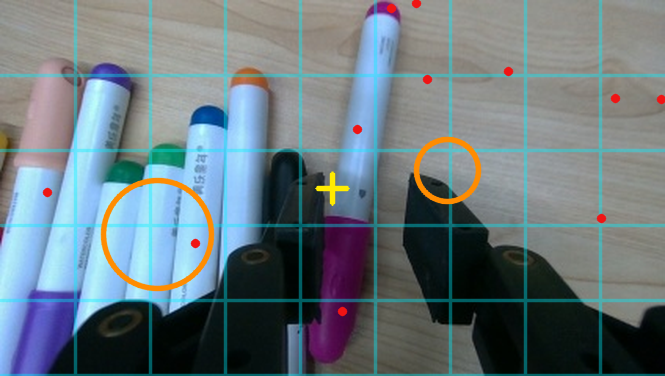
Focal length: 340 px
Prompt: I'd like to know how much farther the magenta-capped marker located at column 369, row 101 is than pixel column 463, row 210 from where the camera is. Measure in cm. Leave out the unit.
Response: 4.7

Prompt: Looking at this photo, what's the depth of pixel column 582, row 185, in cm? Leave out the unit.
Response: 12.9

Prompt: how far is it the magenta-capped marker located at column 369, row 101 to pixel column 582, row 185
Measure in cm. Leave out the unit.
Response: 8.8

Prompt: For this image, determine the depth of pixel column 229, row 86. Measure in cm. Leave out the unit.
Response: 14.5

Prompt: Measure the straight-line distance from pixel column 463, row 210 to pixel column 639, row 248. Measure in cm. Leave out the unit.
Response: 9.5

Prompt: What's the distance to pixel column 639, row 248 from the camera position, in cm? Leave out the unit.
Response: 12.4

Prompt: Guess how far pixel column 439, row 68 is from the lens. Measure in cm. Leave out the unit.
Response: 14.2

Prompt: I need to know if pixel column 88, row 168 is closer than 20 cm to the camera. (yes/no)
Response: Yes

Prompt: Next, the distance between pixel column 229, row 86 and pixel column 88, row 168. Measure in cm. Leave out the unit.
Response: 6.2

